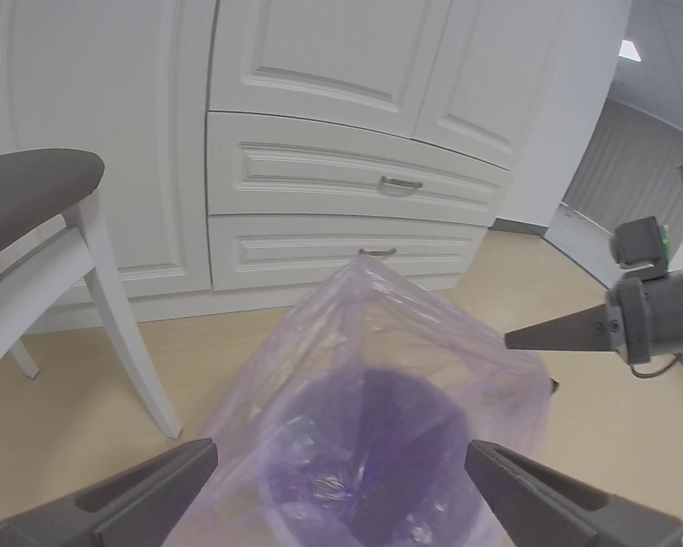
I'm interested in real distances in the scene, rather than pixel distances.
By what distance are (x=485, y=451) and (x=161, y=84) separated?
1.771 ft

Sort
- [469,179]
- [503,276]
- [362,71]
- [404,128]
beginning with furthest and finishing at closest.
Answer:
[503,276]
[469,179]
[404,128]
[362,71]

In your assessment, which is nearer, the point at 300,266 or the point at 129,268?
the point at 129,268

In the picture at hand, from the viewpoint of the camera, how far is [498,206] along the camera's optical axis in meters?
0.779

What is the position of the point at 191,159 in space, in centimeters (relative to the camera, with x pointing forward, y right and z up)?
(42.3, -24.9, 19.7)

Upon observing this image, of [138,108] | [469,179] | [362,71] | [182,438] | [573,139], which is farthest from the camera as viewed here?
[573,139]

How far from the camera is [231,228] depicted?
0.527 m

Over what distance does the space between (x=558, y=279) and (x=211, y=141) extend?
178.7 cm

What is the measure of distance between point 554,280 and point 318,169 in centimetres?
152.8

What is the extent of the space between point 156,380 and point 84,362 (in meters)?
0.324

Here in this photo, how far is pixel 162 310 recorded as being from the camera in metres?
0.569

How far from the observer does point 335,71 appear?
1.412ft

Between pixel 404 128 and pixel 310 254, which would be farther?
pixel 310 254

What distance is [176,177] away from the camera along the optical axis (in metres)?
0.428

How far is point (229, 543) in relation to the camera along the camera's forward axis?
0.265m

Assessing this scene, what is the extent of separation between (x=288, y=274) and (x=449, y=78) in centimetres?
56.1

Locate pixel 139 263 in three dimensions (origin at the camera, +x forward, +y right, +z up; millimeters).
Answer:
(481, -400, 29)

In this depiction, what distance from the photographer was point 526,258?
5.011ft

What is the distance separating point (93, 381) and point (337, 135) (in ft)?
2.222

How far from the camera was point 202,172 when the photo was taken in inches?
17.46

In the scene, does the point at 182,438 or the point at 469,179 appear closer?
the point at 182,438

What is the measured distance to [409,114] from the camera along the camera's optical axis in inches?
20.73

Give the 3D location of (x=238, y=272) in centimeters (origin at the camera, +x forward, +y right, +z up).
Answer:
(59.1, -22.6, 0.6)
